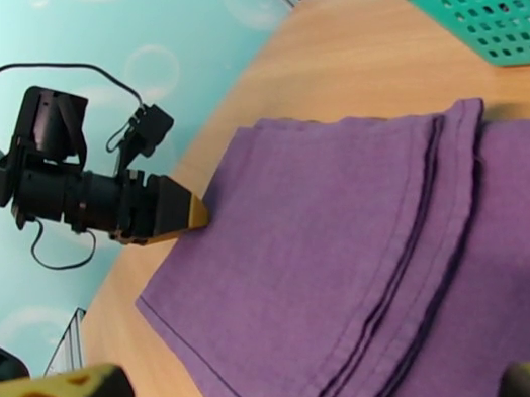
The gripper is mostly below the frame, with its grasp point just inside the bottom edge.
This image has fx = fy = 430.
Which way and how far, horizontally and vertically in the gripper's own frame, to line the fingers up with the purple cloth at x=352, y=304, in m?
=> The gripper should go 0.017m to the right and 0.076m down.
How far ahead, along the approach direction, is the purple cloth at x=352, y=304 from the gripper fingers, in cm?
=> Around 11.3cm forward.
